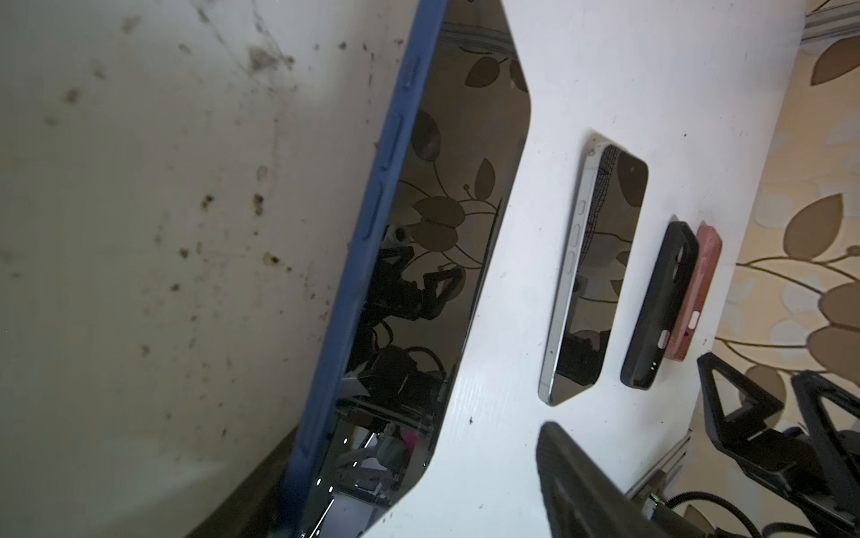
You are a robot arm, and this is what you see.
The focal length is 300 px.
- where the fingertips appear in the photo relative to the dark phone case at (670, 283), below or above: Below.
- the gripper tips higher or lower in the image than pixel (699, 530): Higher.
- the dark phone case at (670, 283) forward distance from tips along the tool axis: 8 inches.
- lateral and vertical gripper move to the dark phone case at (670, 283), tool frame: Right: 9 inches, then down: 2 inches.
